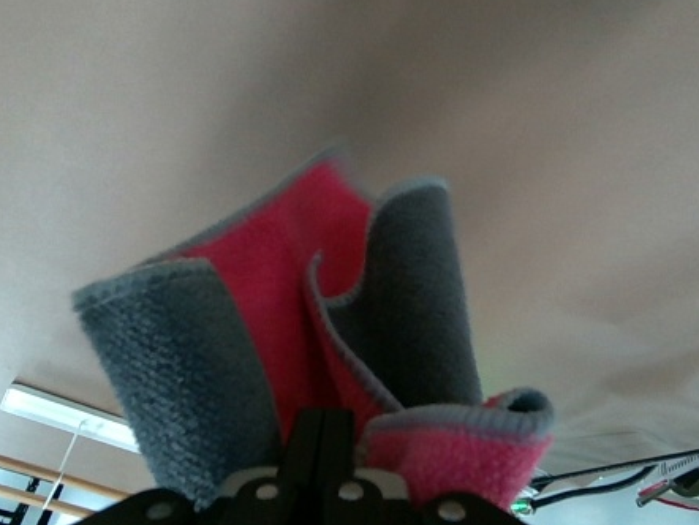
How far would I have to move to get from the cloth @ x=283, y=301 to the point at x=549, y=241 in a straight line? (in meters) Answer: 0.369
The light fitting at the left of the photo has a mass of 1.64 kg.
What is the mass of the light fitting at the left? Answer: The light fitting at the left has a mass of 1.64 kg.
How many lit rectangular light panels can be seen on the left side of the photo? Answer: There is one lit rectangular light panel on the left.
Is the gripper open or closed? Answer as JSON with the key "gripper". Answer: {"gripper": "closed"}
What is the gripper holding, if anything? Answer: The gripper is holding a pink and grey cloth.
